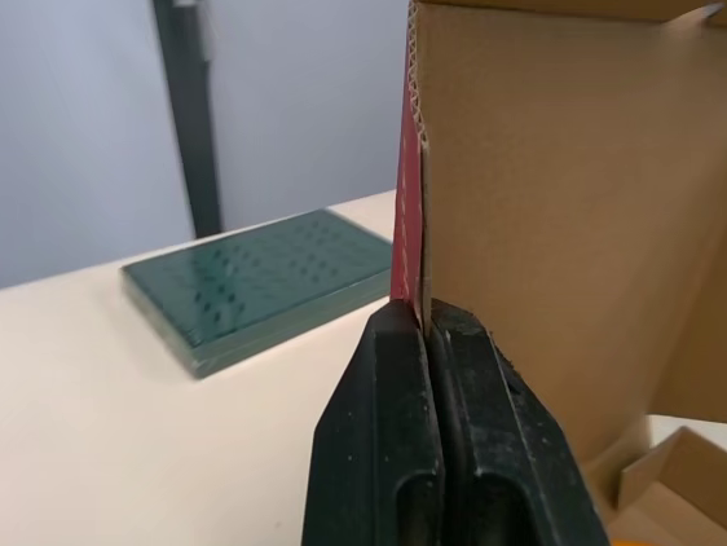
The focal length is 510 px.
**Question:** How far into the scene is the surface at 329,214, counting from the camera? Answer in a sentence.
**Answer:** The surface at 329,214 sits 24.3 in from the camera.

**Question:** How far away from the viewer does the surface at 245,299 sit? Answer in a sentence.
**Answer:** From the viewpoint of this photo, the surface at 245,299 is 17.4 in away.

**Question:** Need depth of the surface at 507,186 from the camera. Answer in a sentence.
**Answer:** Measured from the camera, the surface at 507,186 is 5.8 in away.

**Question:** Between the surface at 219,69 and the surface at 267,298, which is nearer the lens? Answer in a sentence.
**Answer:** Checking the surface at 267,298 against the surface at 219,69, the one with less depth is the surface at 267,298.

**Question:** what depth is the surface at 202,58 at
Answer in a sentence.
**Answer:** In this image, the depth of the surface at 202,58 is roughly 28.5 in.

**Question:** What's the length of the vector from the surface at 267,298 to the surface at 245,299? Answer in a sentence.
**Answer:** The straight-line distance between the surface at 267,298 and the surface at 245,299 is 0.7 in.

